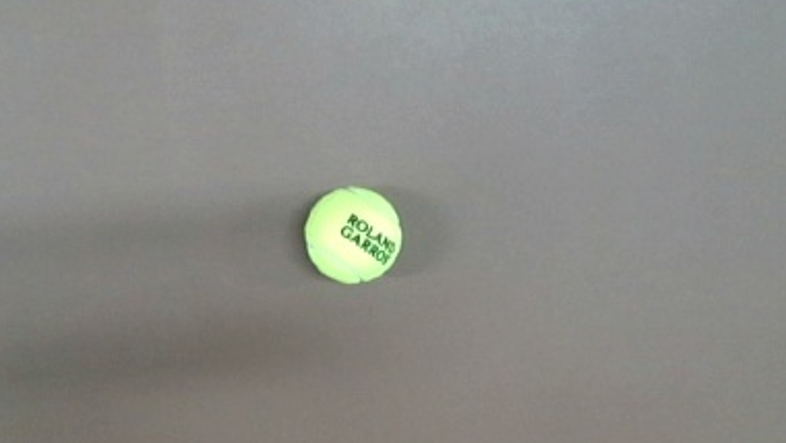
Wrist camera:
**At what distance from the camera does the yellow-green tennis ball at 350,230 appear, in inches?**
21.7 inches

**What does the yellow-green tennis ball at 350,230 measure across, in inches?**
2.6 inches

